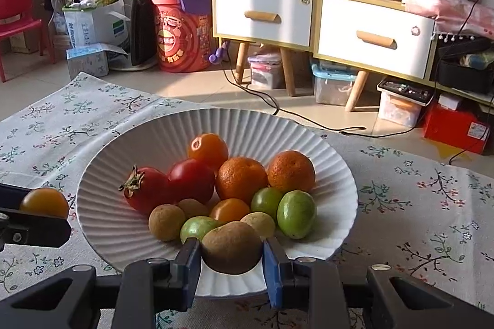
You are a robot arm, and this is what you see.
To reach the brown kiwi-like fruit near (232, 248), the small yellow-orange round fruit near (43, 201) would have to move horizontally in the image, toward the right.
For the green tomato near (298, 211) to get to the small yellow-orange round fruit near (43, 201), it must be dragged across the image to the left.
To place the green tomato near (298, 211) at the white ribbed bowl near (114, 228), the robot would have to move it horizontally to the left in the image.
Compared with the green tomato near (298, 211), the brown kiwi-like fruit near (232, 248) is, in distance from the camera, closer.
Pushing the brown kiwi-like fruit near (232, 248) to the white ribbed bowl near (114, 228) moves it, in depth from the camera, farther
